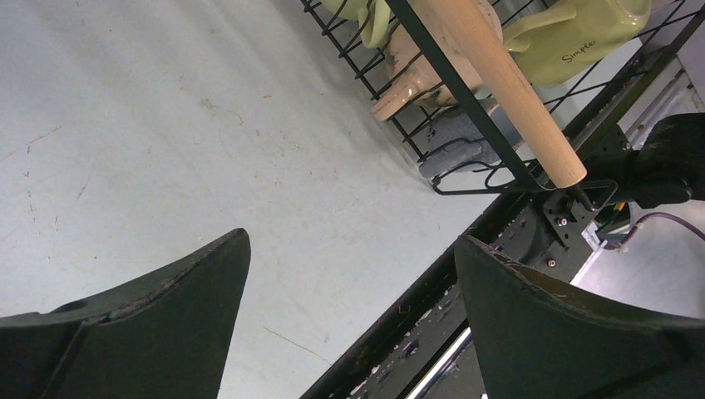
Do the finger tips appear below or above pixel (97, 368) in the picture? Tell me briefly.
The finger tips appear above pixel (97, 368) in the picture.
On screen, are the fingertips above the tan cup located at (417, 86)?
No.
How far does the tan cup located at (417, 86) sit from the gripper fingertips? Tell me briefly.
The tan cup located at (417, 86) lies roughly 20.4 cm from the fingertips.
